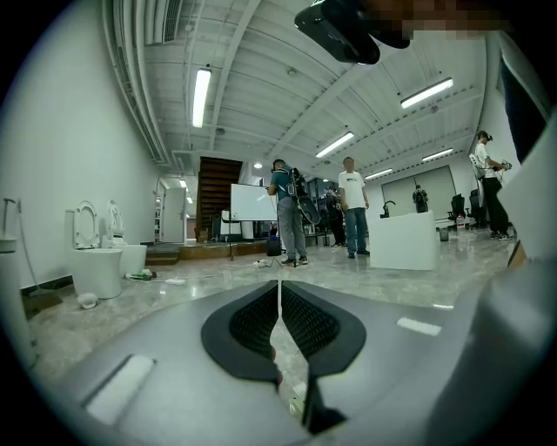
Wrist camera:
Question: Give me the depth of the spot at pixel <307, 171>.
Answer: 14.8 ft

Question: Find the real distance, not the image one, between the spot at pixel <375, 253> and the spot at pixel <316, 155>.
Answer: 9.8 ft

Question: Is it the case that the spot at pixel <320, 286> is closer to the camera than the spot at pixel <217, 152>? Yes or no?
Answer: yes

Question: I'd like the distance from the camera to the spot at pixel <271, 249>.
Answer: 9.3 ft

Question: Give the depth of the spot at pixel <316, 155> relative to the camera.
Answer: 11.0 ft

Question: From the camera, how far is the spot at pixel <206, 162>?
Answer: 11.2 ft

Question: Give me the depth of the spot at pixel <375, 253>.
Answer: 4.3 ft

